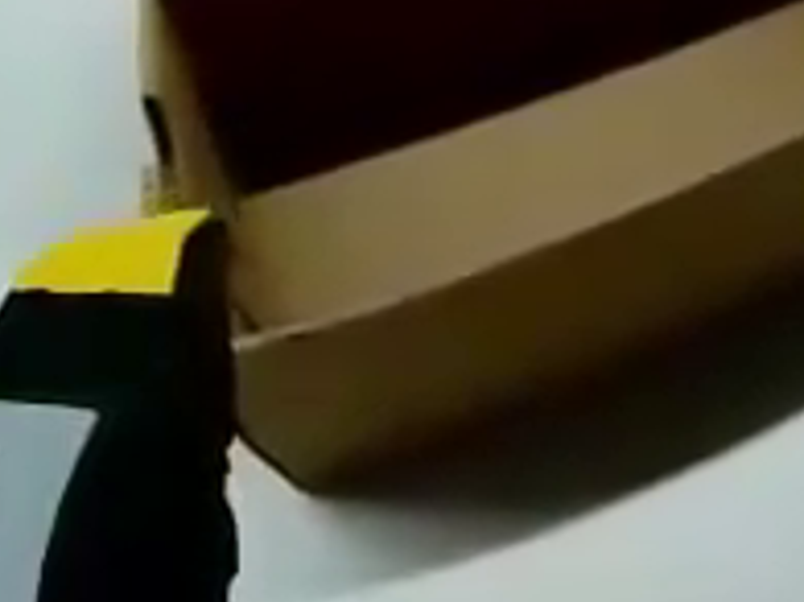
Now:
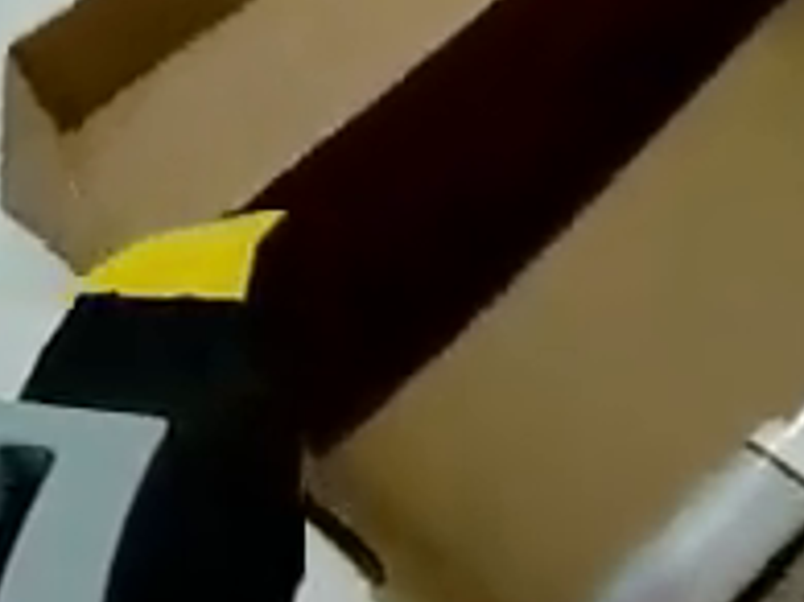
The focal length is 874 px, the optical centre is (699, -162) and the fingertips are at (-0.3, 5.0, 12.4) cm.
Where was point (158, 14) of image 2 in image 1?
out of view
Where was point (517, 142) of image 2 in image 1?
[496, 13]
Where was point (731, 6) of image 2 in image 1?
out of view
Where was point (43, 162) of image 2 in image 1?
out of view
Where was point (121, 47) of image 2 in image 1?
out of view
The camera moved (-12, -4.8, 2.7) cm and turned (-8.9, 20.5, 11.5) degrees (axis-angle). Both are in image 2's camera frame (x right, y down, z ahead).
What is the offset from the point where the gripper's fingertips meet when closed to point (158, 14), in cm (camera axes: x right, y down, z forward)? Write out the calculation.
Match in image 1: out of view, so can't triangulate
Estimated depth ≈ 29.0 cm
Right of the camera ≈ -21.2 cm
Down from the camera ≈ 6.9 cm
From the fingertips = (right, down, depth) - fingertips = (-21.2, 6.9, 29.0) - (-0.3, 5.0, 12.4) = (-20.9, 1.9, 16.6) cm
Between the fingers? no
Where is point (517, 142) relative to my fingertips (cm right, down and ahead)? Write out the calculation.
Match in image 1: (496, 13)
Lens distortion: large, but it mostly cancels out here
Corrected for the turn = (496, 13) rotated by (8.9, -20.5, -11.5) degrees = (165, -33)
Shift in x = 165 - 517 = -352 px
Pixels from centre = 165 - 699 = -534 px
Depth = (focal length · move right - pixels from centre · move ahead) / shift = (874 · (-12) - (-534) · 2.7) / (-352) = (-10488 - (-1441.8)) / (-352) = -9046.2 / (-352) = 25.7 cm
Right of the camera ≈ -5.7 cm
Down from the camera ≈ 9.5 cm
From the fingertips = (right, down, depth) - fingertips = (-5.7, 9.5, 25.7) - (-0.3, 5.0, 12.4) = (-5.4, 4.5, 13.3) cm
Between the fingers? no
